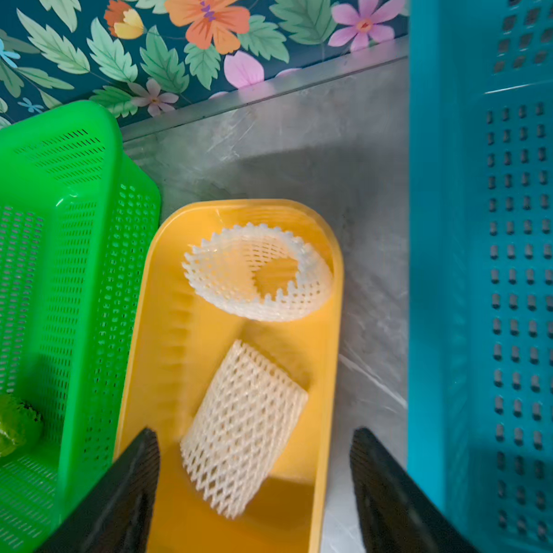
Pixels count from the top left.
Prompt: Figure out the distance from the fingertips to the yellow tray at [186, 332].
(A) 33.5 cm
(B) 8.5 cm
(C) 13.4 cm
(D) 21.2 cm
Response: D

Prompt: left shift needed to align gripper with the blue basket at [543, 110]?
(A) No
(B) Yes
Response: A

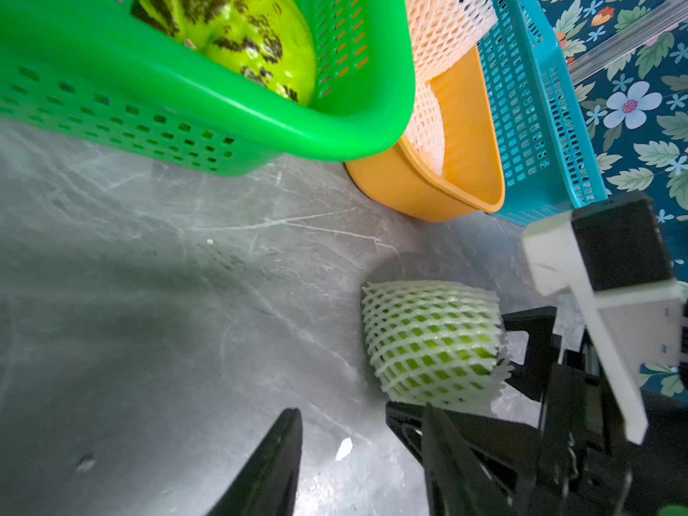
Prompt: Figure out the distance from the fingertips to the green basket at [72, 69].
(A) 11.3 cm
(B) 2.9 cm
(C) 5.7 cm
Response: A

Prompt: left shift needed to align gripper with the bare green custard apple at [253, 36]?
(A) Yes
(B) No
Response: A

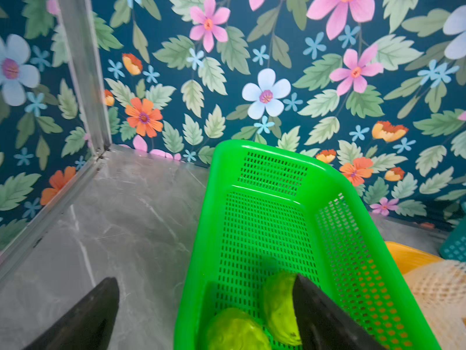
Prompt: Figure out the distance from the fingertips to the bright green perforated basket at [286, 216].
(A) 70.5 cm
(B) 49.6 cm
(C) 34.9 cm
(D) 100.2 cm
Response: C

